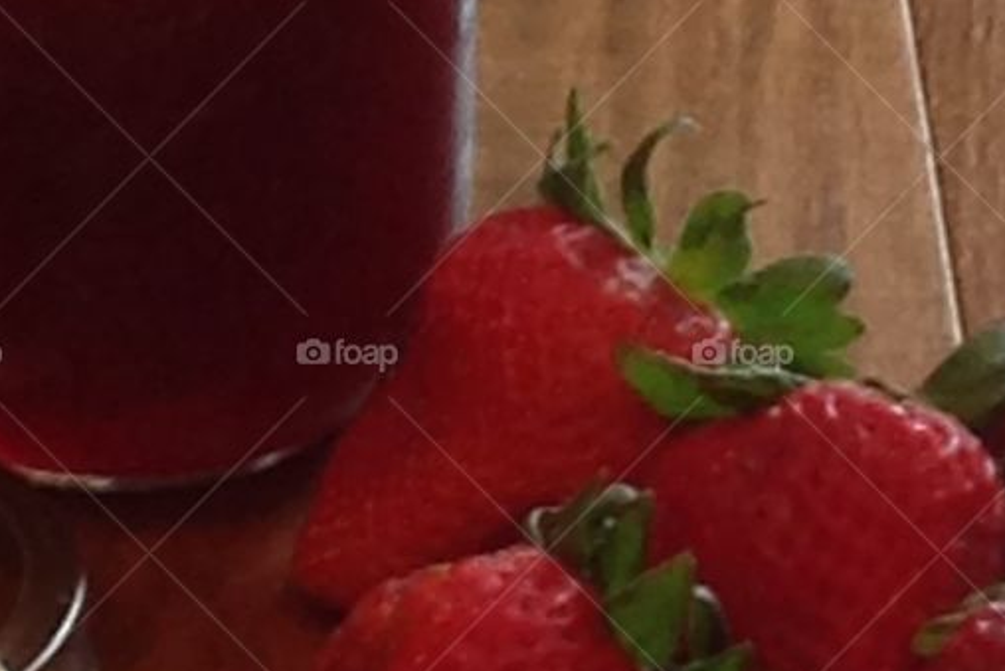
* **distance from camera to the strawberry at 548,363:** 0.567 m
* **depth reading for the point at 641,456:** 0.563 m
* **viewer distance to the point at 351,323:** 0.601 m
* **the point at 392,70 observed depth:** 0.587 m
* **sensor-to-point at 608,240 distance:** 0.575 m
